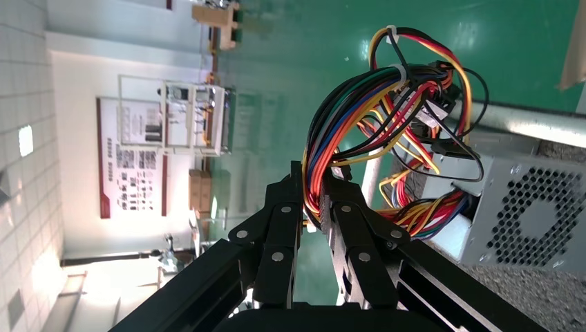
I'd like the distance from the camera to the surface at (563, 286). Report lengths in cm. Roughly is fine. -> 40 cm
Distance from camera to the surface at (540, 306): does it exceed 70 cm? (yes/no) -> no
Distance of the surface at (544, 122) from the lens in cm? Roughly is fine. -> 34 cm
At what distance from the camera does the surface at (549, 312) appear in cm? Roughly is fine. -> 41 cm
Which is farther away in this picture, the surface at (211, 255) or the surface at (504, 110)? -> the surface at (504, 110)
